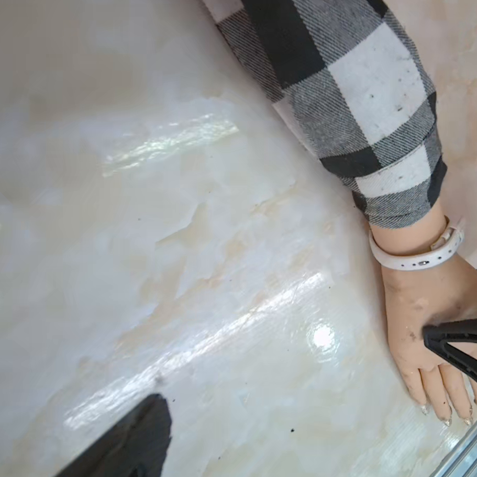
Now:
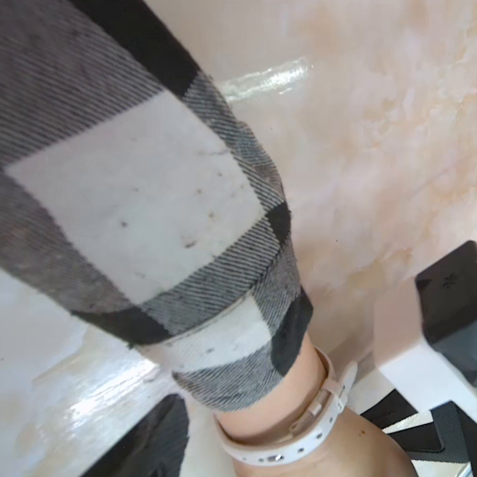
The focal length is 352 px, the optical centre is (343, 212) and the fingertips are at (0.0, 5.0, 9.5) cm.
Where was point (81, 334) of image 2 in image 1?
[191, 214]
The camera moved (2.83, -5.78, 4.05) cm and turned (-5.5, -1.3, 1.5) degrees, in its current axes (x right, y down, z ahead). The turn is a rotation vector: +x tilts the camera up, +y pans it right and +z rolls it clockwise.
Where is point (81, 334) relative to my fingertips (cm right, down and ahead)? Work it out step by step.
In image 1: (191, 214)
Lens distortion: small
Without the rotation = (191, 214) rotated by (5.5, 1.3, -1.5) degrees = (200, 184)
Disparity in y = 184 − 334 = -150 px
Pixels from centre = 184 − 212 = -28 px
Depth = (focal length × move down − pixels from centre × move ahead) ÷ disparity = (352 × (-5.78) − (-28) × 4.05) ÷ (-150) = (-2034.56 − (-113.4)) ÷ (-150) = -1921.16 ÷ (-150) = 12.8 cm
Right of the camera ≈ -9.6 cm
Down from the camera ≈ 4.2 cm
Offset = (right, down, depth) − fingertips = (-9.6, 4.2, 12.8) − (0.0, 5.0, 9.5) = (-9.6, -0.8, 3.3) cm
Between the fingers? no
